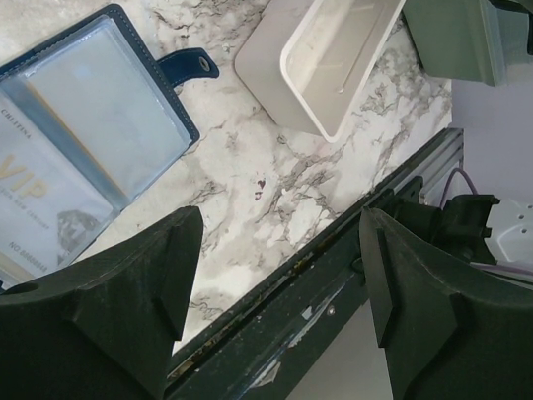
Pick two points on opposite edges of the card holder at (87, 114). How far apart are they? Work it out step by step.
True size ≈ 9.9 cm
Edges: (3, 67), (132, 200)
Size in pixels = √((132 − 3)² + (200 − 67)²) = 185 px
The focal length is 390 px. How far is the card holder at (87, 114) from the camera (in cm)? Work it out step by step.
Depth = focal length × true size / size in pixels = 390 × 9.9 / 185 = 20.9 cm
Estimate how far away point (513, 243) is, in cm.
43.8
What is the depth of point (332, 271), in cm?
47.3
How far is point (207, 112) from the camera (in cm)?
29.8
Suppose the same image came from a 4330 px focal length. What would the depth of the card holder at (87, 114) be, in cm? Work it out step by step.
Depth = focal length × true size / size in pixels = 4330 × 9.9 / 185 = 231.7 cm
